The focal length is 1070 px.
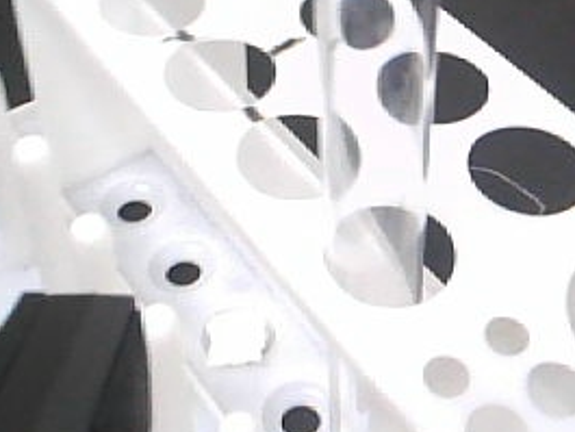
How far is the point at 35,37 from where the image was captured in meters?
0.276

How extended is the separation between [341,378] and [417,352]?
0.025m

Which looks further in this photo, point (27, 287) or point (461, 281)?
point (27, 287)

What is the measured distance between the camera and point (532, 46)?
375 mm

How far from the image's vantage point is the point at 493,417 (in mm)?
173

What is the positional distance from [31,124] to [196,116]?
12.4cm

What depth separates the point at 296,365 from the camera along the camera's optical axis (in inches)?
10.68

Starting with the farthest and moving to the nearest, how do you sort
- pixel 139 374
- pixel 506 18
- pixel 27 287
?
pixel 506 18
pixel 27 287
pixel 139 374

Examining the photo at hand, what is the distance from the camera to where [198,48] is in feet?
0.769

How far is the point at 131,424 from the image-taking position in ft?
0.365

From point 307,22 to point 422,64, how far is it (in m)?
0.095

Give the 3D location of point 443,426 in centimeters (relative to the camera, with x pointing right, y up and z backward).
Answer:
(2.4, -3.2, -17.0)

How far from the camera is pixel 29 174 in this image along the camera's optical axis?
0.769 ft

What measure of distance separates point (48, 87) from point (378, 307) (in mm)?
140

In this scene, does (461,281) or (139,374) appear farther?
(461,281)

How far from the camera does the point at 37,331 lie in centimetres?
10.4

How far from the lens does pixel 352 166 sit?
16.1 centimetres

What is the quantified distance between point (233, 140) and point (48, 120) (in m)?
0.102

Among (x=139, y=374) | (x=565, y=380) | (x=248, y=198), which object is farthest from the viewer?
(x=248, y=198)

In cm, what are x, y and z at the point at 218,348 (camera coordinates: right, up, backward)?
(-1.7, -3.3, -27.7)

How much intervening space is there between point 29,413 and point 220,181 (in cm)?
11.3

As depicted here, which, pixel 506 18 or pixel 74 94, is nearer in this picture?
pixel 74 94

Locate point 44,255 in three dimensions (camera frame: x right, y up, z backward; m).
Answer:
(-0.056, -0.009, -0.259)
